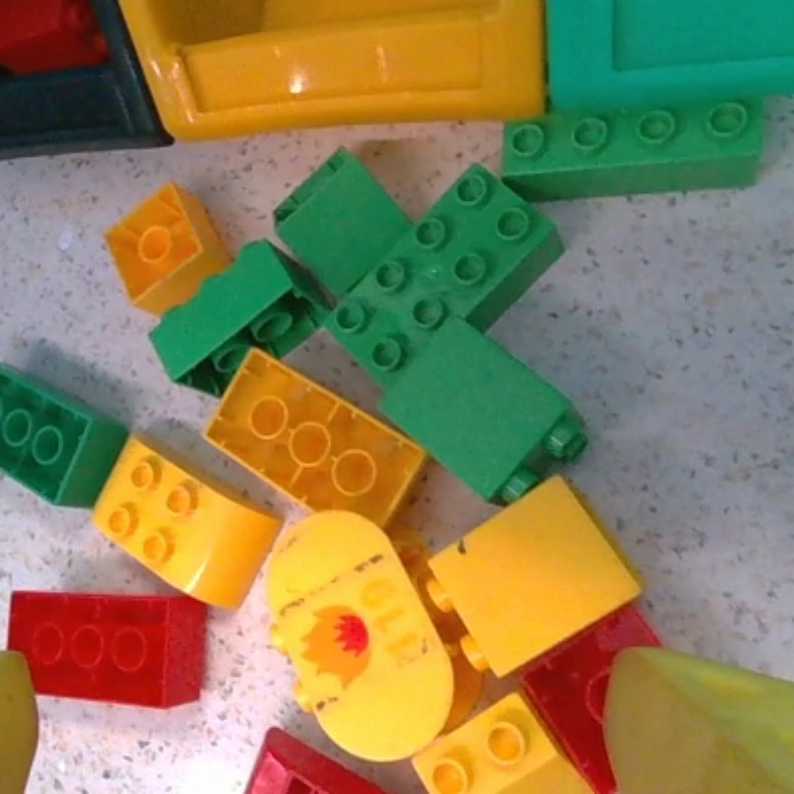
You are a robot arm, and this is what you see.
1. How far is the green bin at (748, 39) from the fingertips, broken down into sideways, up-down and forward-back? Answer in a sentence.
The move is 9.8 centimetres right, 6.7 centimetres up and 12.8 centimetres forward.
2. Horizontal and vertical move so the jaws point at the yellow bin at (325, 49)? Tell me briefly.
0.3 centimetres right and 6.3 centimetres up, roughly.
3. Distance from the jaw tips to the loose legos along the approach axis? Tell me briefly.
Around 13.1 centimetres to go.
